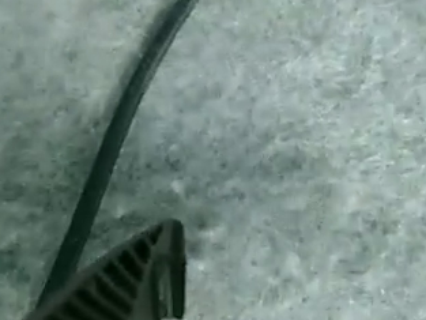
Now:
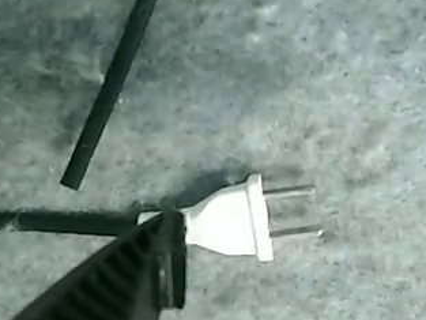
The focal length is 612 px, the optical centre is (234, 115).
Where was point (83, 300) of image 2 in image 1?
on the gripper
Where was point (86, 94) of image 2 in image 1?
out of view
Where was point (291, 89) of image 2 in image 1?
out of view
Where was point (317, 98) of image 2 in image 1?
out of view
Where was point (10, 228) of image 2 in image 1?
out of view
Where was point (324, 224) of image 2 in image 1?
out of view
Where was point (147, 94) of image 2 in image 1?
out of view
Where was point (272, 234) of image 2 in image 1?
out of view
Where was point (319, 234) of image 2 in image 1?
out of view
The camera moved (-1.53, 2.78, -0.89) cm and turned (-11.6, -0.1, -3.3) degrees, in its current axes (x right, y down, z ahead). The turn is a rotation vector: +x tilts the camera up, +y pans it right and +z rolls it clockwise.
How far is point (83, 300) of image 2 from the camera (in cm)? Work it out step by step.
In image 1: it moves with the camera, so can't triangulate
Depth by eye ≈ 9.8 cm
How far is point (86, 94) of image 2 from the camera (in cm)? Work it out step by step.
In image 1: out of view, so can't triangulate
Depth by eye ≈ 17.8 cm
